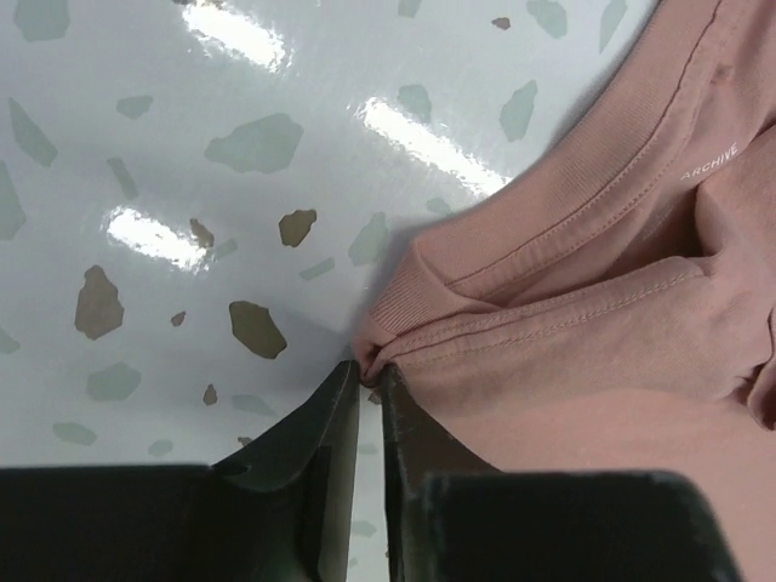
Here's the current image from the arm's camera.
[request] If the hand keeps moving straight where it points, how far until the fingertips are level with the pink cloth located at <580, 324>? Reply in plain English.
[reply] Only counting the approach direction, the pink cloth located at <580, 324> is forward of the fingertip plane by 0.3 inches.
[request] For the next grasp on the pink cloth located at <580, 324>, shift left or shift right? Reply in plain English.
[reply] From the hand's current position, the pink cloth located at <580, 324> is to the right.
